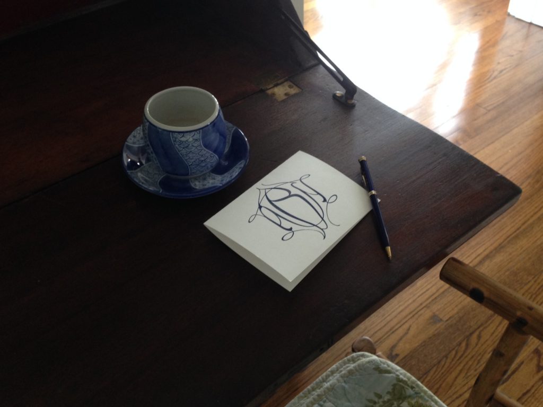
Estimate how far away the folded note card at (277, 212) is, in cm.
65.6
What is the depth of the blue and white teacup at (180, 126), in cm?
66.8
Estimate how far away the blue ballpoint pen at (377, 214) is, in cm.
66.3
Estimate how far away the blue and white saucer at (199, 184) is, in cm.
70.6
